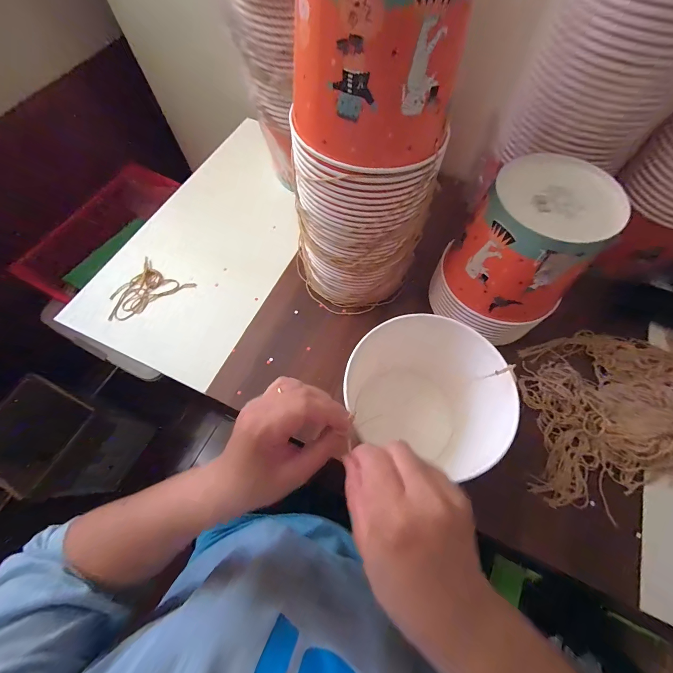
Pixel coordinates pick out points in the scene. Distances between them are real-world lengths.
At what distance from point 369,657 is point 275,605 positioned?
8.4 cm

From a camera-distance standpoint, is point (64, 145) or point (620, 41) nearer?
point (620, 41)

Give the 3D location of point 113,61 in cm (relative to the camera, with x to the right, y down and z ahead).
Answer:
(-62.6, -77.0, 86.2)

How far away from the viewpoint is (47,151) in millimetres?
794

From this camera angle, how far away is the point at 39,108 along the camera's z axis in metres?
0.737

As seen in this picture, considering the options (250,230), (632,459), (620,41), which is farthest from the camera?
(250,230)

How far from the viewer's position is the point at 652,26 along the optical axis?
288 millimetres

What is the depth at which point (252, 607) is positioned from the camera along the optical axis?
25.1 centimetres

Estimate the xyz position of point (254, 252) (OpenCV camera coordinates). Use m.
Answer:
(-0.182, -0.188, 0.687)

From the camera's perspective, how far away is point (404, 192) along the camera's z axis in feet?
1.028

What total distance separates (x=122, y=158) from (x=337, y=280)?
106.1 centimetres

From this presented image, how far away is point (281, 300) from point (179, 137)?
3.007 ft

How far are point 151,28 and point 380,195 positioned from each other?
0.994 metres

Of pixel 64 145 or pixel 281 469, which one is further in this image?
pixel 64 145

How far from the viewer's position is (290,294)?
0.497m

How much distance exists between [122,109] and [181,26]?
11.46 inches

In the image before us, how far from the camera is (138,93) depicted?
0.954 m

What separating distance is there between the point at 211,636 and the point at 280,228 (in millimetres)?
681

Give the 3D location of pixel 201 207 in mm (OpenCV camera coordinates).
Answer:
(-264, -254, 604)

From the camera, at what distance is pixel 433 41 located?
21.9 cm

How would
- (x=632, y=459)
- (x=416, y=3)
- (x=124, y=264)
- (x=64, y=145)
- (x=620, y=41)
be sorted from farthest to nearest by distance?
(x=64, y=145) > (x=124, y=264) > (x=632, y=459) > (x=620, y=41) > (x=416, y=3)

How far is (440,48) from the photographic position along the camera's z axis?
8.89 inches

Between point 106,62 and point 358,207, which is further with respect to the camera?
point 106,62
